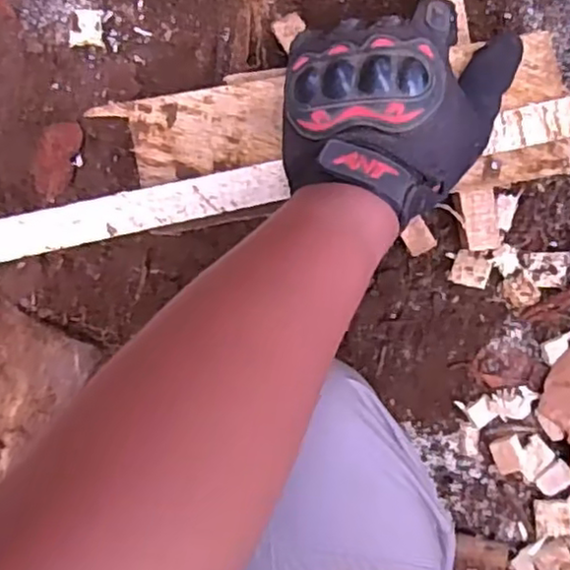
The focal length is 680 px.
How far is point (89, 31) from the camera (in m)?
0.498
